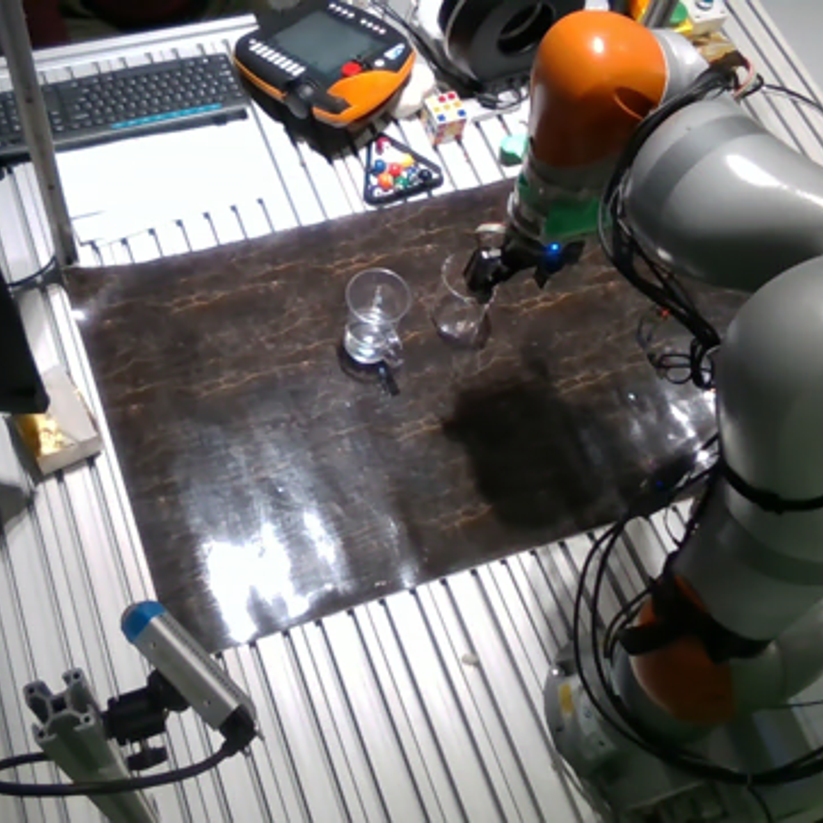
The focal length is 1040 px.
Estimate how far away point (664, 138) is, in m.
0.869
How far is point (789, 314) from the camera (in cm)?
71.2
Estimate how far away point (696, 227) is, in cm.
83.3
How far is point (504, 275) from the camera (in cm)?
126.0
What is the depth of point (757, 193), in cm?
81.1
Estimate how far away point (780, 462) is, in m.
0.751
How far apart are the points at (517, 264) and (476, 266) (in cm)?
5.0
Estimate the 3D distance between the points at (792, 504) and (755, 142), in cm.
28.8
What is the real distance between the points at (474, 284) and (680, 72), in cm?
36.0
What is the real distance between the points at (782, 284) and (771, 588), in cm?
27.6
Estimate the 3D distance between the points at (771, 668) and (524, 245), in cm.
53.2
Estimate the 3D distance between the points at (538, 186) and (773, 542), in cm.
46.0
